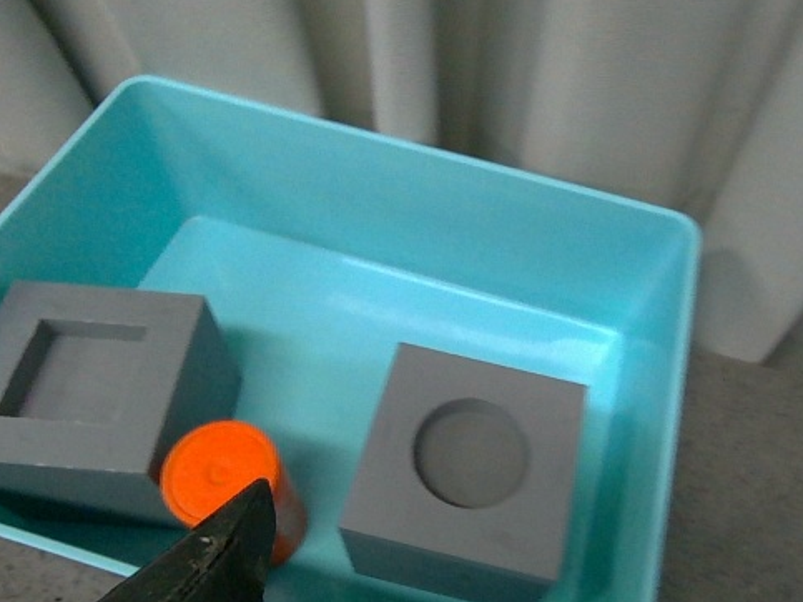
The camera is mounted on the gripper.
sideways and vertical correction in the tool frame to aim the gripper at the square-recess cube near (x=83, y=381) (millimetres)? 185 millimetres left and 90 millimetres down
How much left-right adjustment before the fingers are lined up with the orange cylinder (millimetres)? 113 millimetres left
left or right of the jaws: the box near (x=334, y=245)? Left
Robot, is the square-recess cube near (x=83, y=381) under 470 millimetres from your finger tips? Yes
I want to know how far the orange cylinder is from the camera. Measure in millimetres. 270 millimetres
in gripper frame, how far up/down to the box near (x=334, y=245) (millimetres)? 84 millimetres down
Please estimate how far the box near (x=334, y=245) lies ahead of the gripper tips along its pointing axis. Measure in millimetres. 322 millimetres
